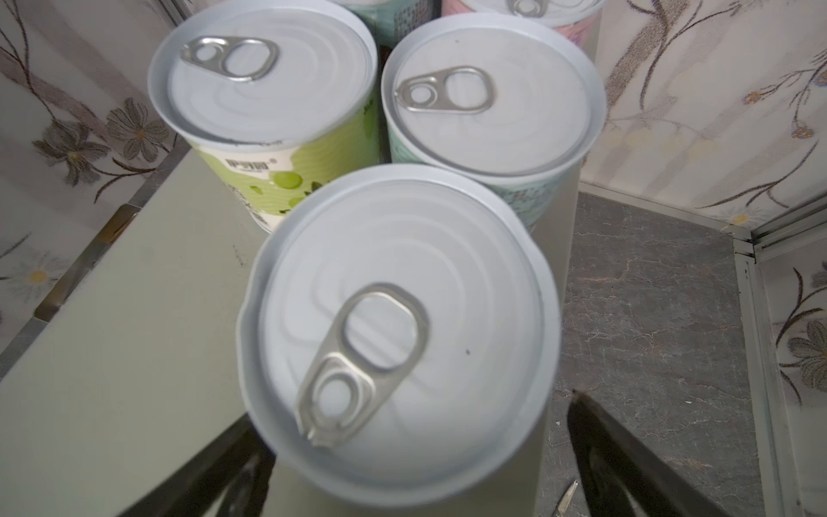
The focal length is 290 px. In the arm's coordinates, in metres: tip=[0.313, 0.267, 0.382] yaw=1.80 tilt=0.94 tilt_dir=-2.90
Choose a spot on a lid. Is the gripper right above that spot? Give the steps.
Lid: at (403, 235)
Spot straight below the gripper: (421, 415)
Error right in the image ~ -0.004 m
Error up in the image ~ 0.041 m
Image right, in the arm's axes = (cos(yaw), sin(yaw)) = (cos(1.80), sin(1.80)) = (-0.227, 0.974)
Image up, in the arm's axes = (-sin(yaw), cos(yaw)) = (-0.974, -0.227)
Move = error right * image right + error up * image up = -0.004 * (-0.227, 0.974) + 0.041 * (-0.974, -0.227) = (-0.039, -0.013) m
Goal = tip + move = (0.313, 0.267) + (-0.039, -0.013) = (0.274, 0.254) m
Distance to move = sqrt((-0.039)**2 + (-0.013)**2) = 0.041 m
Lined up (within 0.02 m)? 0.041 >= 0.02, so no
